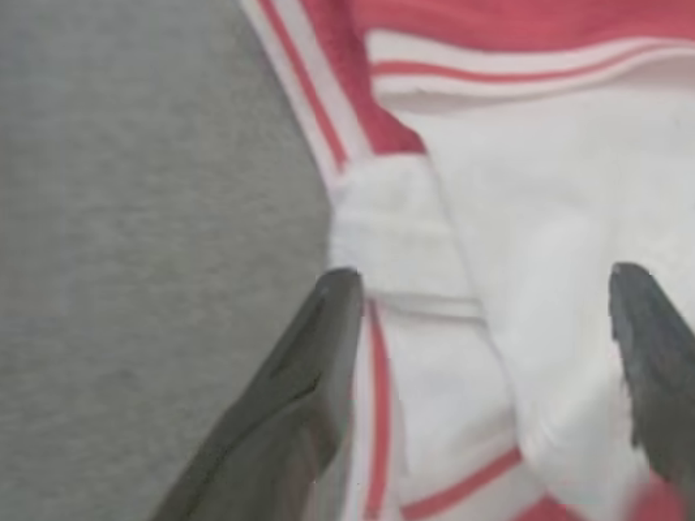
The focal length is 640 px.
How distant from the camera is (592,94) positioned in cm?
16.5

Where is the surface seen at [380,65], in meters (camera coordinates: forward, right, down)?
(0.152, 0.007, -0.047)

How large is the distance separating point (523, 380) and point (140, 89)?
0.368ft

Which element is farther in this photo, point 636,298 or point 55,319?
point 55,319

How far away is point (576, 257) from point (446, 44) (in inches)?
2.50

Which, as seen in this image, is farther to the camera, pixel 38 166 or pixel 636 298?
pixel 38 166

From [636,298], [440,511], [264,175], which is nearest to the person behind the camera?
[636,298]

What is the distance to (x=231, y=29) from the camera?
0.562 ft

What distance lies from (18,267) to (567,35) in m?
0.147

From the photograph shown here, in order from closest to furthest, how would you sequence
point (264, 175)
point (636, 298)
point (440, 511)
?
point (636, 298)
point (440, 511)
point (264, 175)

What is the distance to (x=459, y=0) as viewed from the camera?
6.54 inches

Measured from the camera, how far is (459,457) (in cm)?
13.4

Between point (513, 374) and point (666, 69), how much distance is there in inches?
4.07

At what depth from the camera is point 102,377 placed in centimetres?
14.1

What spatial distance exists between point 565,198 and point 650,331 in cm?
7.4

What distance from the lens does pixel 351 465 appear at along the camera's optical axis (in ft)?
0.461

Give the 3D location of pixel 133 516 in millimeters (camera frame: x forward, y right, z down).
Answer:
(135, -39, 48)

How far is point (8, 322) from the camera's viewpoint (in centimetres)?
14.1

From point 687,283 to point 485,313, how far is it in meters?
0.052

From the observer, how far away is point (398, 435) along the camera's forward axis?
5.45 inches

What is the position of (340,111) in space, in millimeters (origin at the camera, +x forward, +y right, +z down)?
(161, -2, -37)

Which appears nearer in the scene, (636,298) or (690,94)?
(636,298)

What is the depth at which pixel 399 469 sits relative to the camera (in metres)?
0.137
